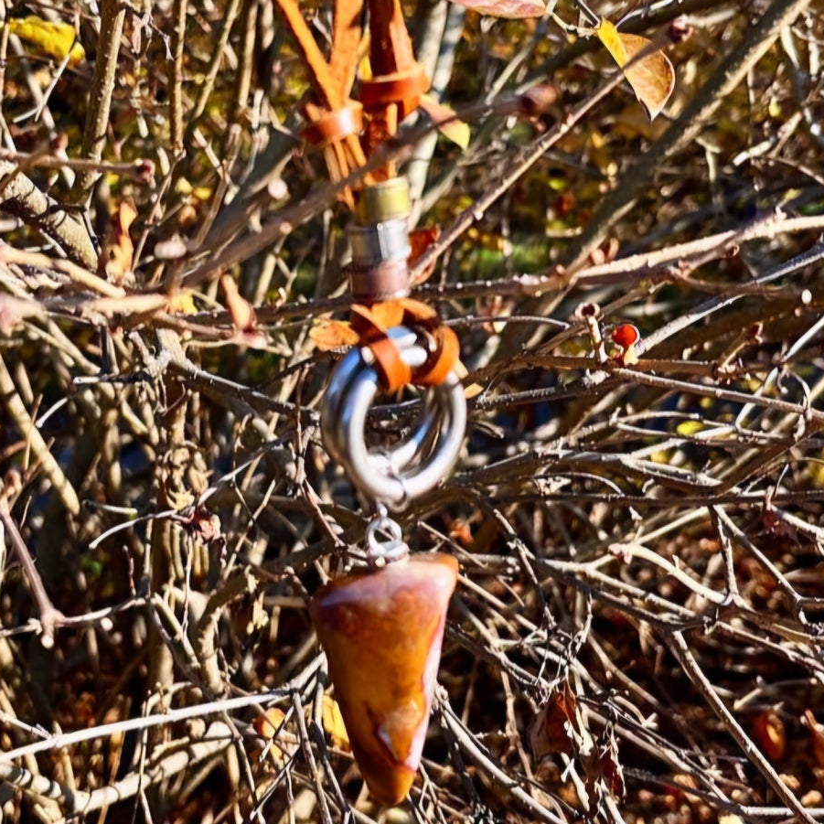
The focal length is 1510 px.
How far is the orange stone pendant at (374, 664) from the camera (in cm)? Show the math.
Endpoints: (435, 554), (387, 805)
True span ≈ 3.8 cm
Span in the image = √((435 - 387)² + (805 - 554)²) = 256 px
Distance = focal length × true span / span in the image = 1510 × 3.8 / 256 = 22.4 cm
